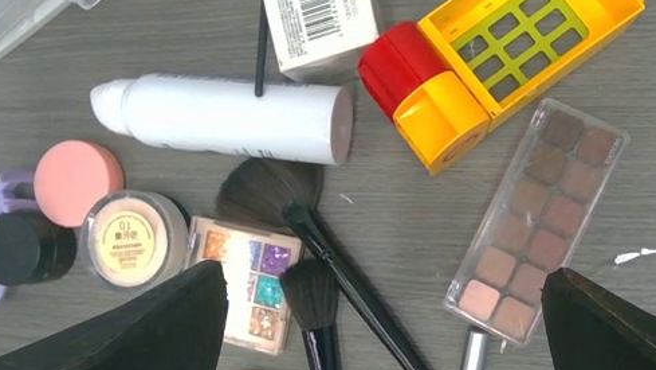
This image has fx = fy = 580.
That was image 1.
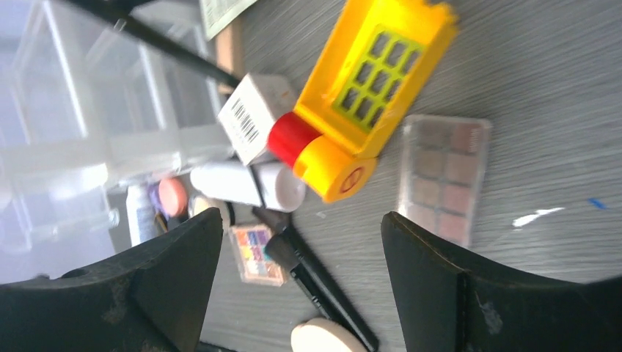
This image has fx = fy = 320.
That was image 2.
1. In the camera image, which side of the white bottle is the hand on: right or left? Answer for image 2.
right
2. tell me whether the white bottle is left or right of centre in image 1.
left
